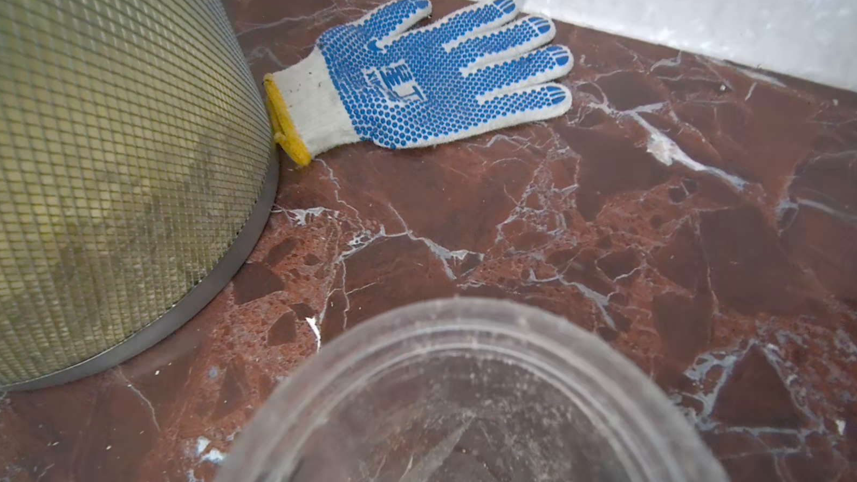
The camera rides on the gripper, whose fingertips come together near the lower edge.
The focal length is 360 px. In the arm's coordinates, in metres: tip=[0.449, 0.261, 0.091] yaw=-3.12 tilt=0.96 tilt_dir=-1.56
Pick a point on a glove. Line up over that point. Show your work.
Glove: pixel (424, 74)
Spot straight below the gripper: (447, 469)
Gap right in the image: about -0.019 m
Gap up in the image: about 0.233 m
Image right, in the arm's axes = (cos(yaw), sin(yaw)) = (cos(-3.12), sin(-3.12)) = (-1.000, -0.022)
Image up, in the arm's axes = (-sin(yaw), cos(yaw)) = (0.022, -1.000)
Move = gap right * image right + gap up * image up = -0.019 * (-1.000, -0.022) + 0.233 * (0.022, -1.000) = (0.024, -0.233) m
Goal = tip + move = (0.449, 0.261) + (0.024, -0.233) = (0.473, 0.028) m
Distance to move = sqrt(0.024^2 + (-0.233)^2) = 0.234 m
Lined up to begin with (within 0.02 m)? 0.234 >= 0.02, so no
